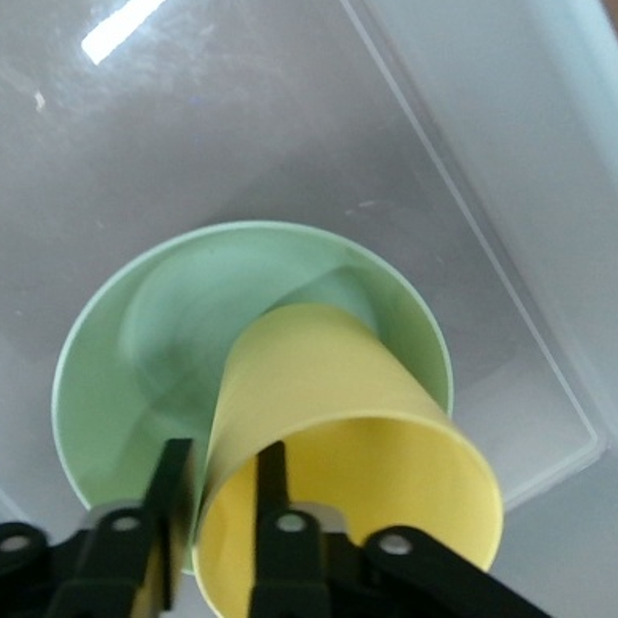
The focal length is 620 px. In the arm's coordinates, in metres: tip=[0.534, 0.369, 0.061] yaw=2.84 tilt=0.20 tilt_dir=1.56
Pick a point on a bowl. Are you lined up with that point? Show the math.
Bowl: at (150, 350)
Where the gripper would land: (225, 398)
Error right in the image ≈ -0.027 m
Error up in the image ≈ 0.005 m
Image right, in the arm's axes = (cos(yaw), sin(yaw)) = (cos(2.84), sin(2.84)) = (-0.955, 0.297)
Image up, in the arm's axes = (-sin(yaw), cos(yaw)) = (-0.297, -0.955)
Move = error right · image right + error up · image up = -0.027 · (-0.955, 0.297) + 0.005 · (-0.297, -0.955) = (0.024, -0.013) m
Target = tip + move = (0.534, 0.369) + (0.024, -0.013) = (0.558, 0.356) m
Length of the move = √(0.024² + (-0.013)²) = 0.027 m
Lined up (within 0.02 m)? 0.027 ≥ 0.02, so no
